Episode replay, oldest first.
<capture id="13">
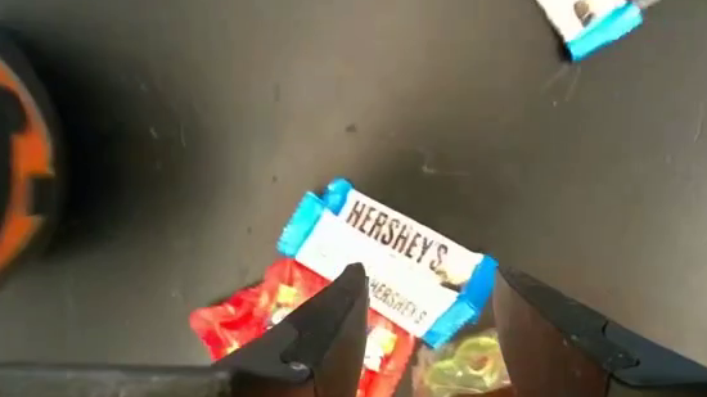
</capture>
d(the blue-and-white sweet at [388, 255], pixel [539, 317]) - 122 mm
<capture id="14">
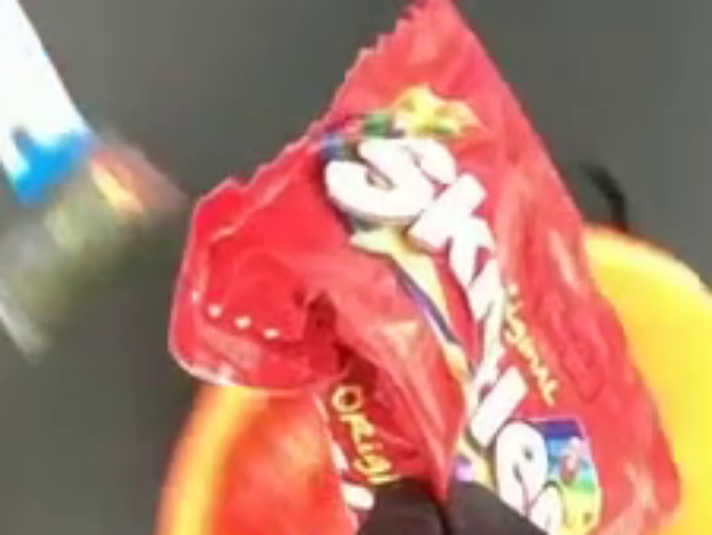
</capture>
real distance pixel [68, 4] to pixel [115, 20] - 16 mm
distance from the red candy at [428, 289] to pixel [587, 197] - 293 mm
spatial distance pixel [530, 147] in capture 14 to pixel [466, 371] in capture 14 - 29 mm
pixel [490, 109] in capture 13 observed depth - 194 mm
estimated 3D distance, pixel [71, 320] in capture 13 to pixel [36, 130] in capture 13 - 103 mm
